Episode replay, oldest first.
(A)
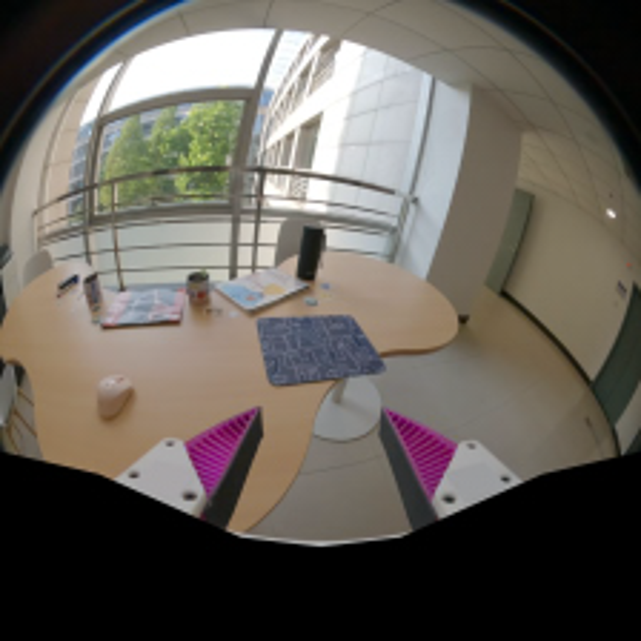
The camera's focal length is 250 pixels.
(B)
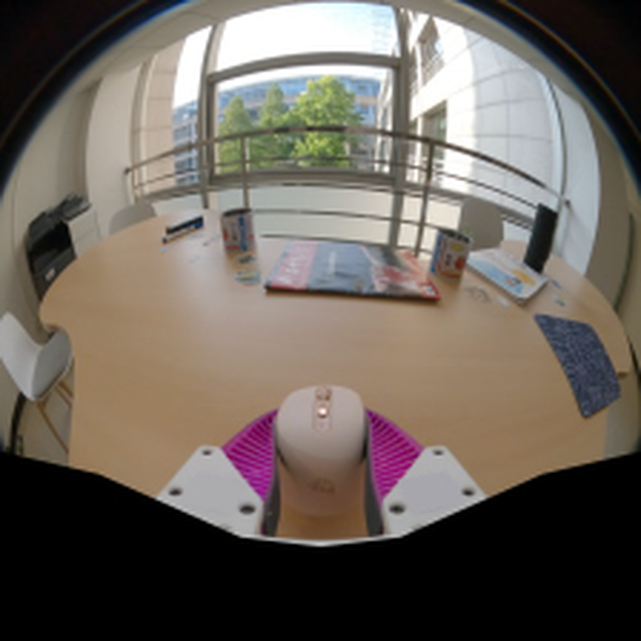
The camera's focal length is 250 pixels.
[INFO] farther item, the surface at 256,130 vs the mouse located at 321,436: the surface at 256,130
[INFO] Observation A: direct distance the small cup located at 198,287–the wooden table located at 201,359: 0.243 m
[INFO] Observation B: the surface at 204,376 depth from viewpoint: 0.251 m
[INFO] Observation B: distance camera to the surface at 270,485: 0.075 m
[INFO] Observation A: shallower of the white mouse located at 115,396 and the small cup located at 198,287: the white mouse
